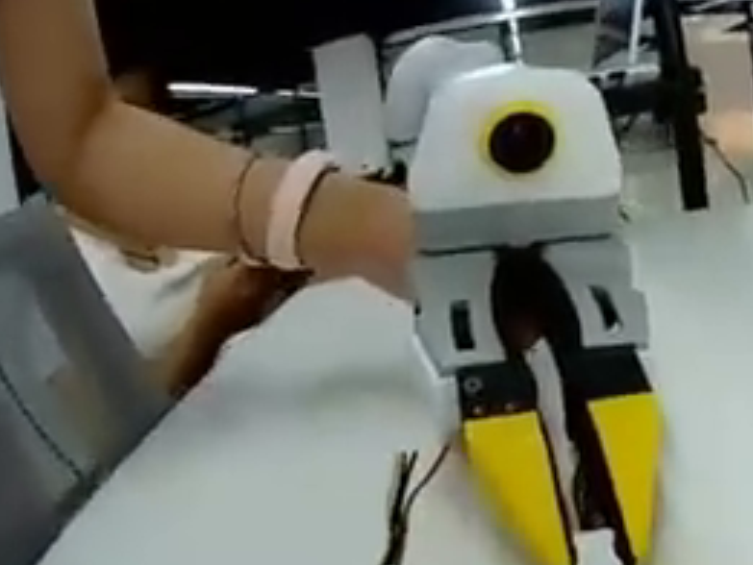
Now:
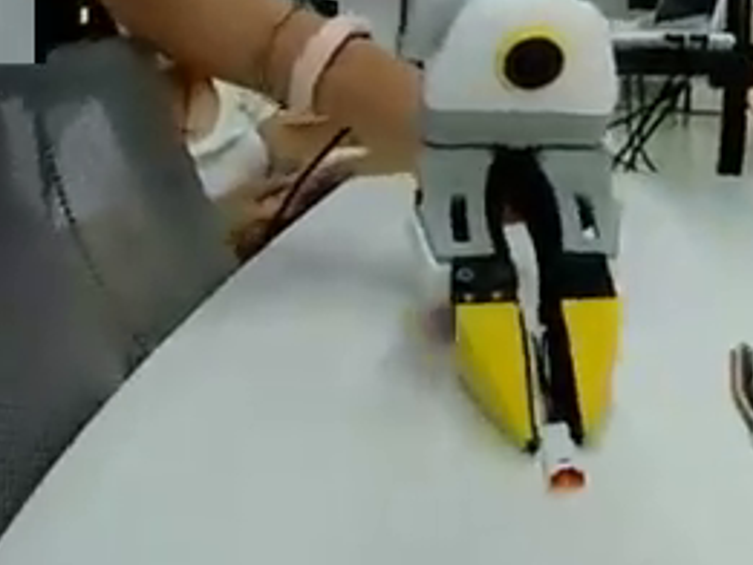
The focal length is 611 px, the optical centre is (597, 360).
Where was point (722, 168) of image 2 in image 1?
[689, 203]
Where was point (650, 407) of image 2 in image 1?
hidden
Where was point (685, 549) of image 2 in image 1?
out of view
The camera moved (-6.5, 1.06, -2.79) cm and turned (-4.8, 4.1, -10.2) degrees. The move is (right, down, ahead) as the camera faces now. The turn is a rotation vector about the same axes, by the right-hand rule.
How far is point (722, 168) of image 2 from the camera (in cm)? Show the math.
Same point in image 1: (689, 203)
Lens distortion: too large to triangulate
Depth by eye ≈ 80.7 cm
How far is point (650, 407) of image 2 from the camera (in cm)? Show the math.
Same point in image 1: hidden, so can't triangulate
Depth by eye ≈ 21.6 cm
